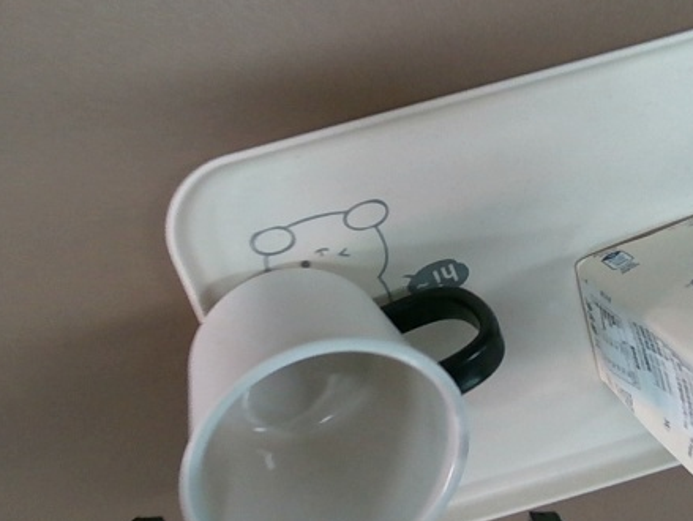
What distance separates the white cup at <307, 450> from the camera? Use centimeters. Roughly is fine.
27 cm.
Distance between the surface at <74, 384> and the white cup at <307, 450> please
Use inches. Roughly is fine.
4 in.
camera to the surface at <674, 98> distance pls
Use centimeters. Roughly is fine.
25 cm.
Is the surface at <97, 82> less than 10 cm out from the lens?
No.
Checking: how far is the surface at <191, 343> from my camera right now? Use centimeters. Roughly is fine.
28 cm.
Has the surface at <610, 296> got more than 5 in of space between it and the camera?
Yes.
